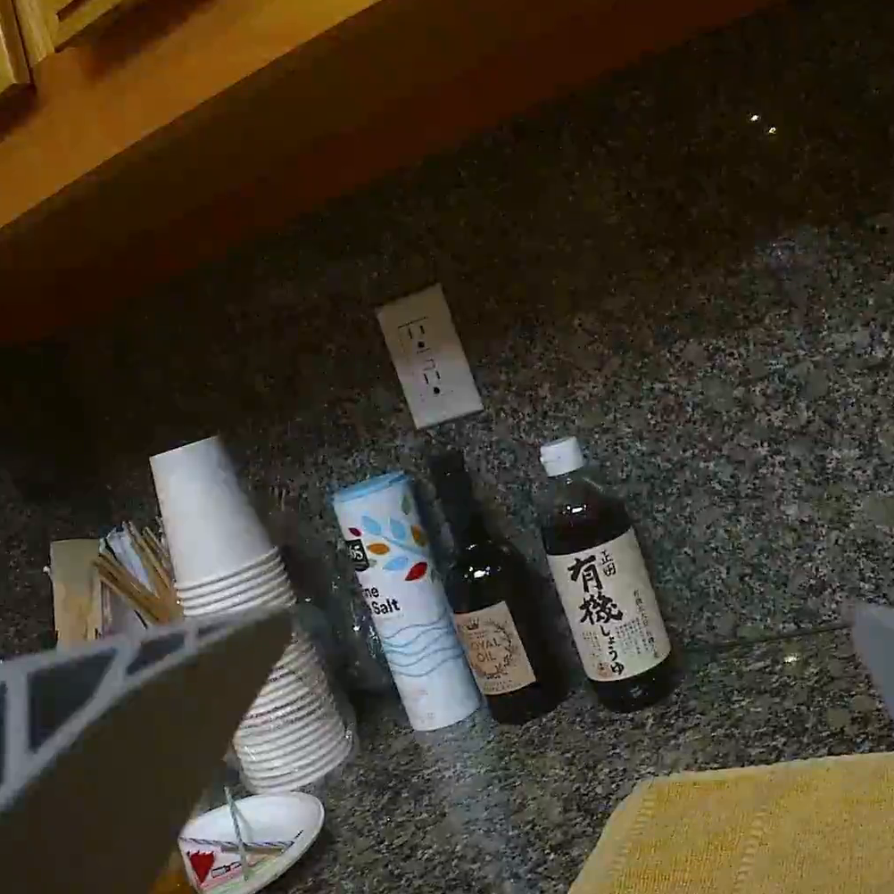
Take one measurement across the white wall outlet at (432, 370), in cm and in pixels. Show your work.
True size ≈ 11.1 cm
Endpoints: (406, 296), (450, 418)
Apparent size = √((450 − 406)² + (418 − 296)²) = 130 px
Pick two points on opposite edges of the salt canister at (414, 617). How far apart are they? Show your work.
True size ≈ 21.2 cm
Endpoints: (365, 481), (452, 722)
Apparent size = √((452 − 365)² + (722 − 481)²) = 256 px
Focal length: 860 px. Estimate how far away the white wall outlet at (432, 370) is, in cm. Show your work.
Depth = focal length × true size / apparent size = 860 × 11.1 / 130 = 73.4 cm
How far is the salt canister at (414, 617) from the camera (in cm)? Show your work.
Depth = focal length × true size / apparent size = 860 × 21.2 / 256 = 71.2 cm
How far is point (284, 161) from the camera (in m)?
0.587
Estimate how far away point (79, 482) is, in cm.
88.2
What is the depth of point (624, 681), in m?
0.624
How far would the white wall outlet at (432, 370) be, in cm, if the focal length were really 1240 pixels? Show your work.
Depth = focal length × true size / apparent size = 1240 × 11.1 / 130 = 105.9 cm
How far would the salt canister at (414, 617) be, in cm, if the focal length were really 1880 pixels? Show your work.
Depth = focal length × true size / apparent size = 1880 × 21.2 / 256 = 155.7 cm
